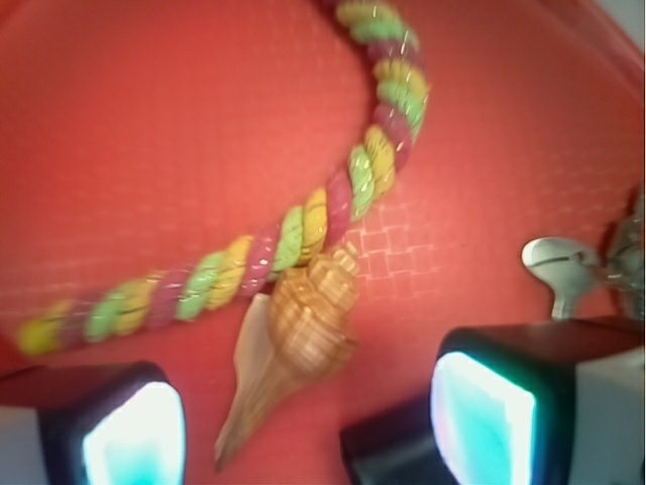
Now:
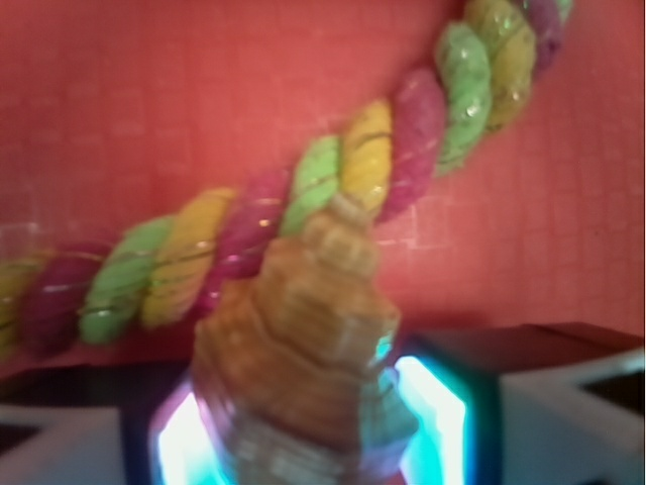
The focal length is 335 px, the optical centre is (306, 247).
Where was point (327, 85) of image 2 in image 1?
[293, 176]
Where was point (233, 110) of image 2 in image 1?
[244, 192]
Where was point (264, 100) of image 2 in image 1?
[260, 186]
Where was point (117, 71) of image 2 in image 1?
[183, 174]
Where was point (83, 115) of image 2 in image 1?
[165, 197]
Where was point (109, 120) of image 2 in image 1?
[179, 199]
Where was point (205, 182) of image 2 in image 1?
[230, 229]
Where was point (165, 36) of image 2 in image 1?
[208, 155]
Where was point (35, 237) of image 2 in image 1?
[137, 262]
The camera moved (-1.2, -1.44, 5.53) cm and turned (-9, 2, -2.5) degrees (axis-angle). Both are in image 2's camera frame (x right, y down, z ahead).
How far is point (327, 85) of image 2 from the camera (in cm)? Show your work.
Match in image 1: (293, 176)
Lens distortion: small
With the camera's turn undone = (293, 176) rotated by (9, -2, 2.5) degrees = (285, 118)
Disparity in x = 285 − 327 = -42 px
Pixels from centre = 285 − 306 = -21 px
Depth = (focal length × move right − pixels from centre × move ahead) / disparity = (335 × (-1.2) − (-21) × 5.53) / (-42) = (-402 − (-116.13)) / (-42) = -285.87 / (-42) = 6.8 cm
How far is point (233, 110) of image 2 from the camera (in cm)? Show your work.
Match in image 1: (244, 192)
Lens distortion: small
With the camera's turn undone = (244, 192) rotated by (9, -2, 2.5) degrees = (233, 132)
Disparity in y = 132 − 110 = 22 px
Pixels from centre = 132 − 247 = -115 px
Depth = (focal length × move down − pixels from centre × move ahead) / disparity = (335 × (-1.44) − (-115) × 5.53) / 22 = (-482.4 − (-635.95)) / 22 = 153.55 / 22 = 7.0 cm
